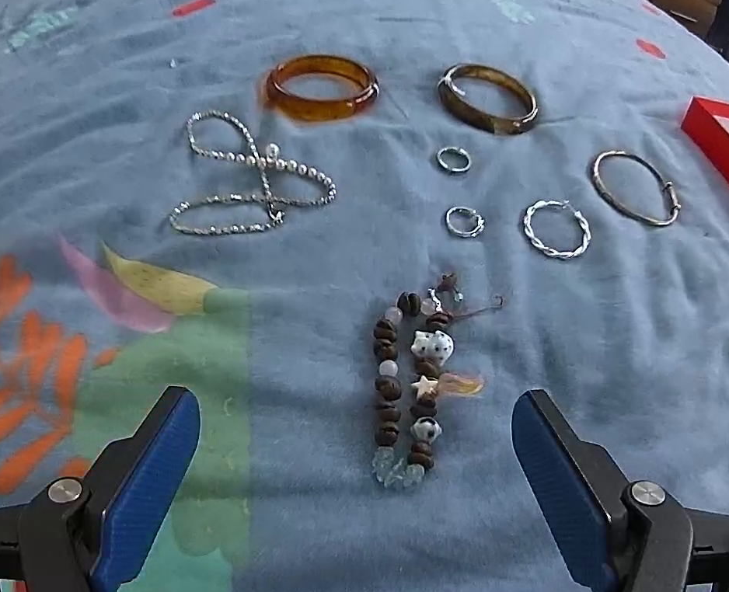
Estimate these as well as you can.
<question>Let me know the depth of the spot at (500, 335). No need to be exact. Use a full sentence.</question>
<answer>Looking through the camera, the spot at (500, 335) is about 8 inches away.</answer>
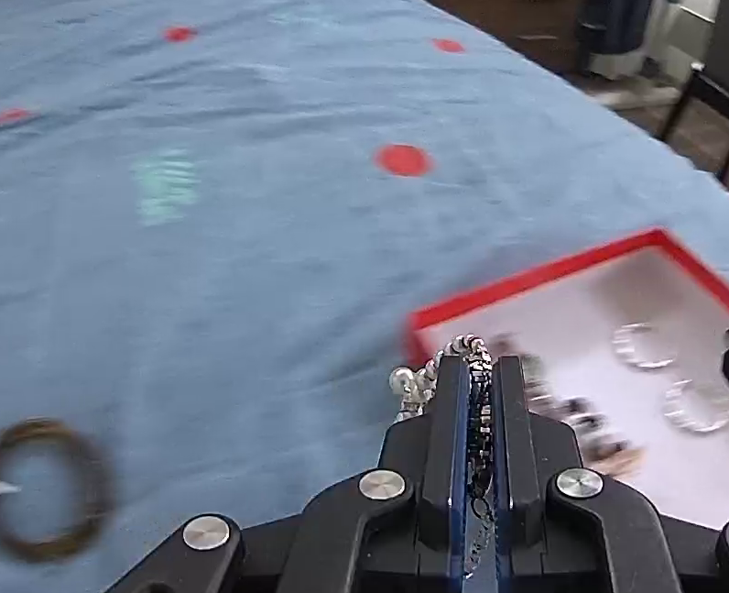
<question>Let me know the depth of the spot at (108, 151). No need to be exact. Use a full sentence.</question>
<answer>Looking through the camera, the spot at (108, 151) is about 18 inches away.</answer>
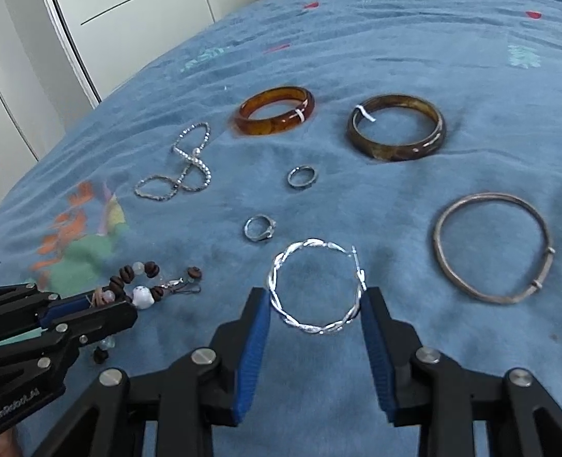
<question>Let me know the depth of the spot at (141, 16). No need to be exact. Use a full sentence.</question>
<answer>Looking through the camera, the spot at (141, 16) is about 38 inches away.</answer>
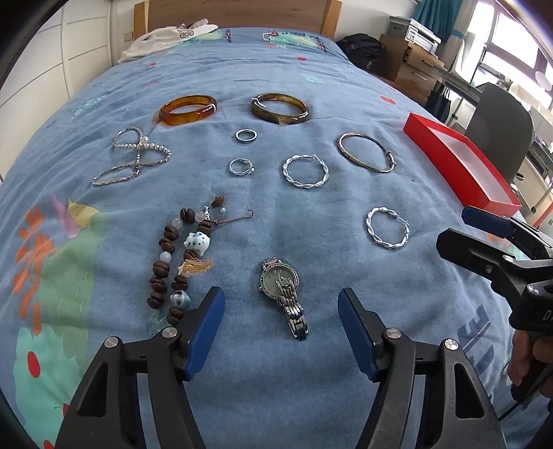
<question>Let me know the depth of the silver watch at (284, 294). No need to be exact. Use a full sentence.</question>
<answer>Looking through the camera, the silver watch at (284, 294) is about 5 inches away.</answer>
